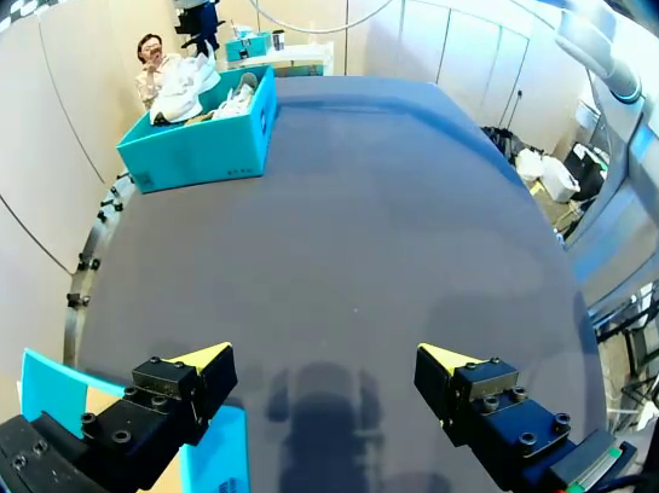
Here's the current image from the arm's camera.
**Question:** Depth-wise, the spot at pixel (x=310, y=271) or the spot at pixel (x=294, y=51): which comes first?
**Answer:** The spot at pixel (x=310, y=271)

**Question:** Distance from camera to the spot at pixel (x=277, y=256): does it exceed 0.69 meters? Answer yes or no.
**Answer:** No

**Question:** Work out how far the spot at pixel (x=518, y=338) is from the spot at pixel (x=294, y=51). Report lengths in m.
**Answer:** 1.974 meters

